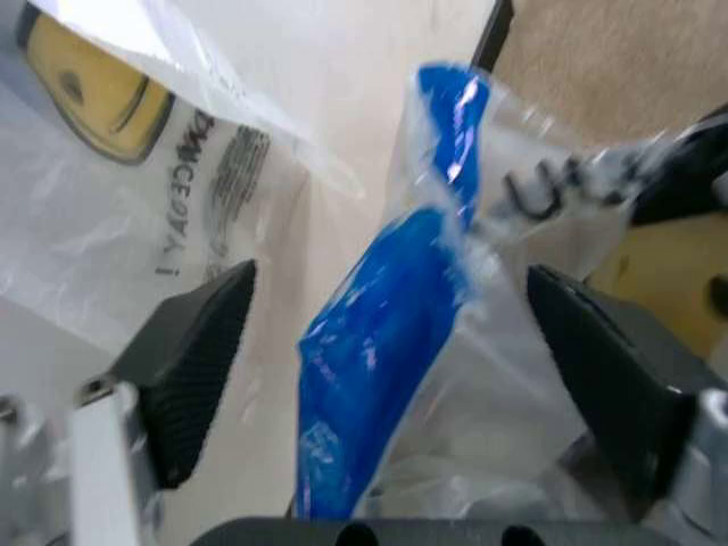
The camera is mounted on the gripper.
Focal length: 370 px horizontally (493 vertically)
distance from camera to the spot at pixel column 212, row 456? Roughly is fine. 36 cm
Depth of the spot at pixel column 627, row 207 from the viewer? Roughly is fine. 17 cm
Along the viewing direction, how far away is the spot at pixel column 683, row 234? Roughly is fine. 16 cm
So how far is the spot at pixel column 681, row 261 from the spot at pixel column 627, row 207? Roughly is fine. 3 cm
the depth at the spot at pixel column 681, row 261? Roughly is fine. 16 cm
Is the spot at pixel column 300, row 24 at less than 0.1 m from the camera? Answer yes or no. no
